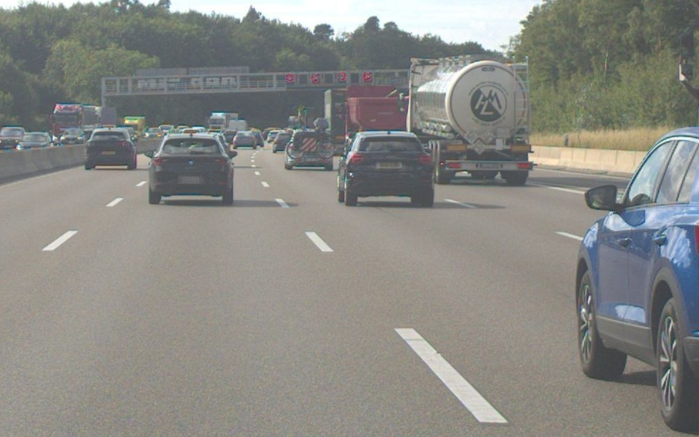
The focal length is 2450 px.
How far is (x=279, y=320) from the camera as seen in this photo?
19280mm

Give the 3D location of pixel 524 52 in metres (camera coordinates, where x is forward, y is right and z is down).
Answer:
(67.43, 4.80, -4.52)

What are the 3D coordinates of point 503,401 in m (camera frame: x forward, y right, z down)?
(13.73, 0.86, 1.01)

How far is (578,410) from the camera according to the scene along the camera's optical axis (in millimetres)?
13268

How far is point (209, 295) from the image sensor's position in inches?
865

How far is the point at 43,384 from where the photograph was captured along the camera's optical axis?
14.5m

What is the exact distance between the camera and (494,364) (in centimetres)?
1579

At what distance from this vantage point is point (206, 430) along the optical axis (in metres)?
12.3

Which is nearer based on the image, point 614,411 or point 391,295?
point 614,411

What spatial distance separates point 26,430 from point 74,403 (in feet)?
4.34

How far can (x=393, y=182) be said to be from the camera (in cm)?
4755

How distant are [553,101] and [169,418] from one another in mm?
54736

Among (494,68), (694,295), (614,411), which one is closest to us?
(694,295)

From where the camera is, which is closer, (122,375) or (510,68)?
(122,375)

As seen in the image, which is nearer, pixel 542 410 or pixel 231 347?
pixel 542 410

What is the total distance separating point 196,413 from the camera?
1301 centimetres

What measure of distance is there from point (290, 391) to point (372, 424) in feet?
5.67

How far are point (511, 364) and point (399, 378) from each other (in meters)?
1.28

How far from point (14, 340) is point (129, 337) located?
842 millimetres

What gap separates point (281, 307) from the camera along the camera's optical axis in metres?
20.6

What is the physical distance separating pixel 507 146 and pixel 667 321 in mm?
54216

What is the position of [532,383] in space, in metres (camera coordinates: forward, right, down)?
(14.75, 1.09, 0.98)

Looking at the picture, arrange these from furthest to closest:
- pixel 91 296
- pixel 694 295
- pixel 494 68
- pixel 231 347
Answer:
pixel 494 68 > pixel 91 296 > pixel 231 347 > pixel 694 295
